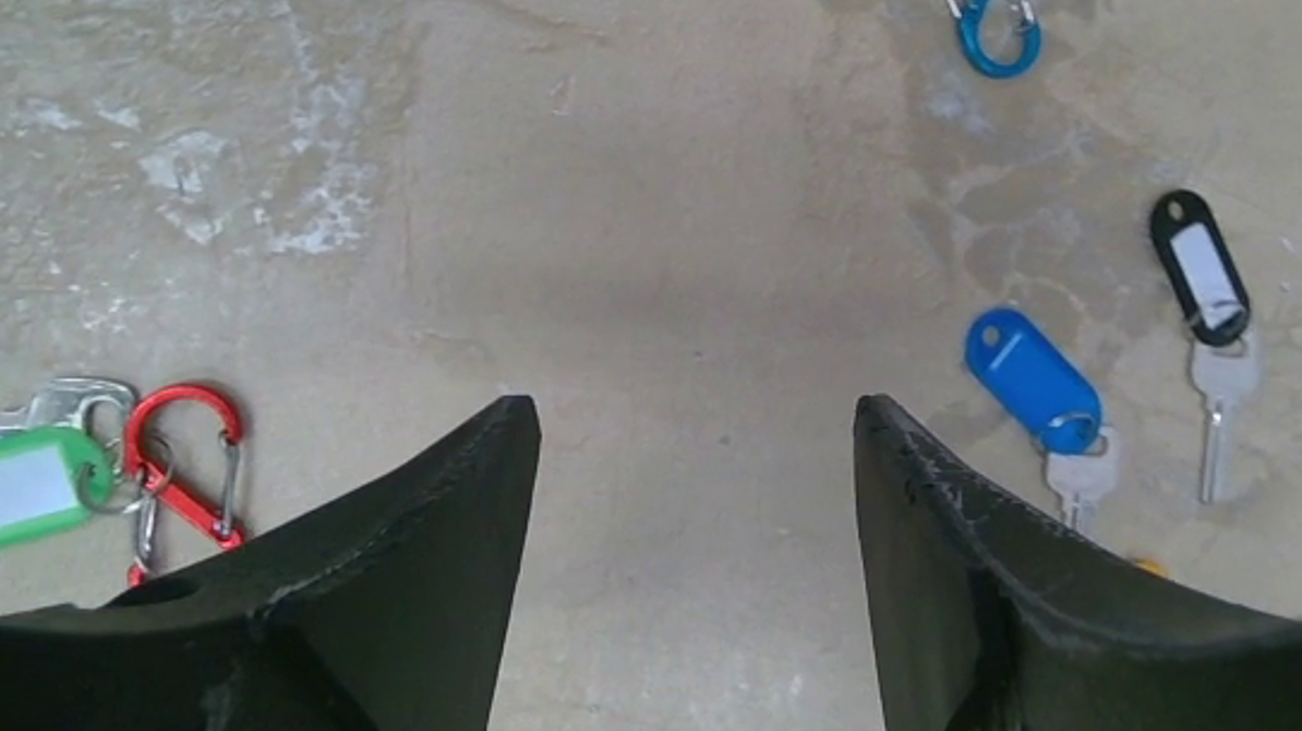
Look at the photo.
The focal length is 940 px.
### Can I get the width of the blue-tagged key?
2.2 cm

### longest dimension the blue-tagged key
4.9 cm

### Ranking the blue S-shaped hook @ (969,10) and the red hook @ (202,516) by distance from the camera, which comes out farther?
the blue S-shaped hook

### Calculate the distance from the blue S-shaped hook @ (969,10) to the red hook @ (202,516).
22.1 cm

